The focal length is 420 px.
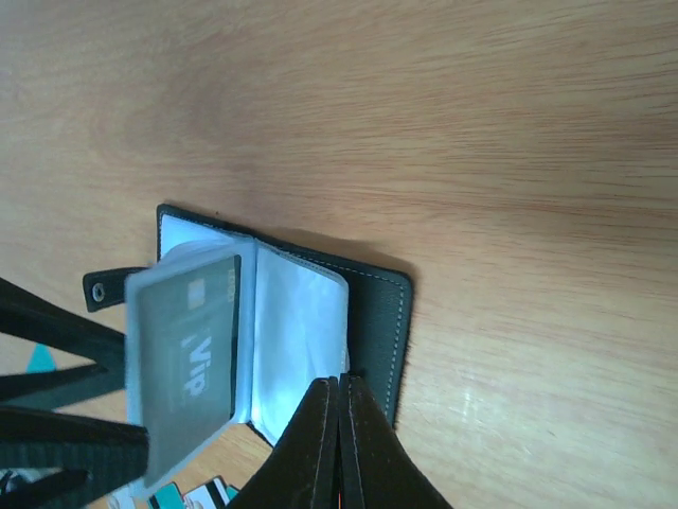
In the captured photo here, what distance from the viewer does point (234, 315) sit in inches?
7.13

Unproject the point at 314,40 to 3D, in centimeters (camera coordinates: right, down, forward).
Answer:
(-0.8, -8.1, 15.9)

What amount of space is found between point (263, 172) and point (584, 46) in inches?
4.96

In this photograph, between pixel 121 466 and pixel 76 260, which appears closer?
pixel 121 466

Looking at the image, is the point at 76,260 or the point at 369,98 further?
the point at 76,260

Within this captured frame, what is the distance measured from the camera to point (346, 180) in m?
0.161

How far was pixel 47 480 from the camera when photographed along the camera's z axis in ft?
0.368

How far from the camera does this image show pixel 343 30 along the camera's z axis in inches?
5.94

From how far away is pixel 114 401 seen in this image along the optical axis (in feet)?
1.042

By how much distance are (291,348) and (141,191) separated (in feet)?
0.464

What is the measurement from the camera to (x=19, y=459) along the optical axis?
0.099m

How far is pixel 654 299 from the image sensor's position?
11.0 cm

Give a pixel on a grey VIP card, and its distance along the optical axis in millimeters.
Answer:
[188, 350], 159 millimeters

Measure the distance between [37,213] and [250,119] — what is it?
27.0 centimetres

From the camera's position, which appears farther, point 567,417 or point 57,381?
point 57,381

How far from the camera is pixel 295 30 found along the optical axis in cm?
16.4

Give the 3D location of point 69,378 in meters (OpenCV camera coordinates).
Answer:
(-0.097, 0.046, 0.149)

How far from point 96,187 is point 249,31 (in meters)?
0.169
